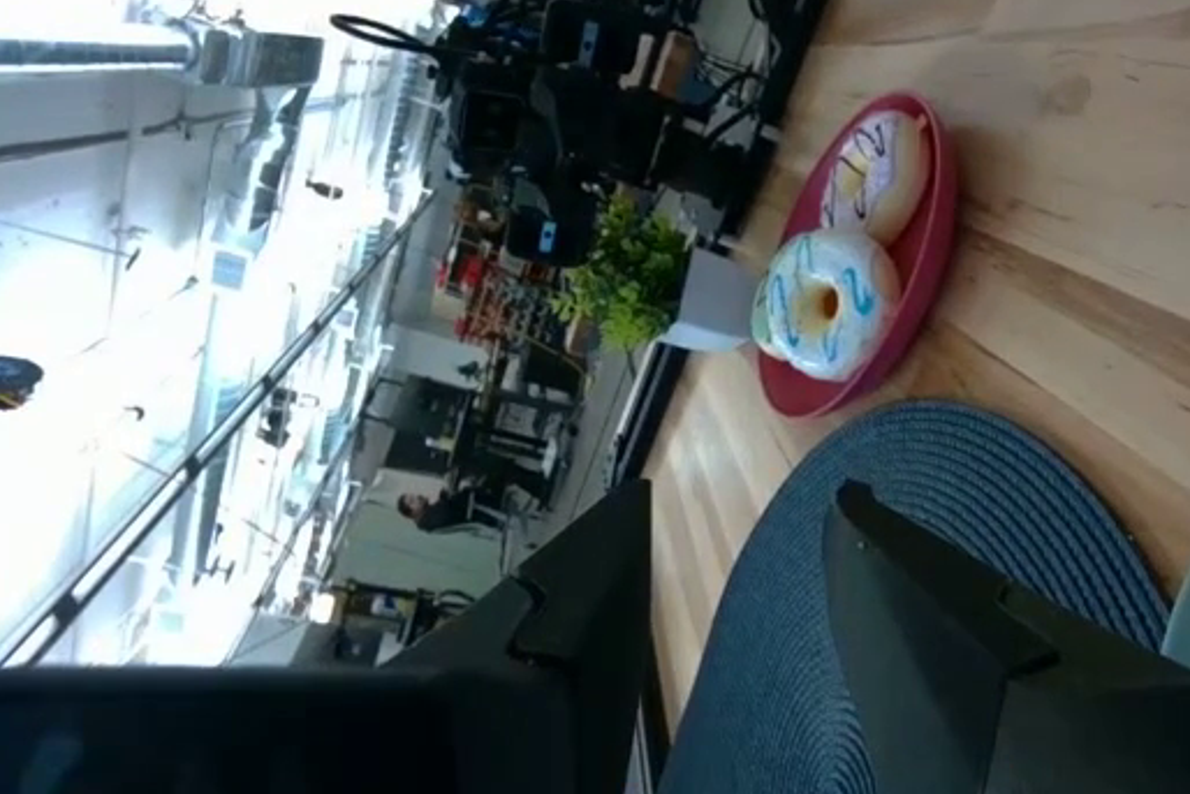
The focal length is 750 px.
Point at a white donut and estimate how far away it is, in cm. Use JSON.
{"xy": [832, 276], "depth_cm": 39.1}
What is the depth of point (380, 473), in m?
4.51
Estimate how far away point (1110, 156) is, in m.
0.29
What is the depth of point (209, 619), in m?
4.19
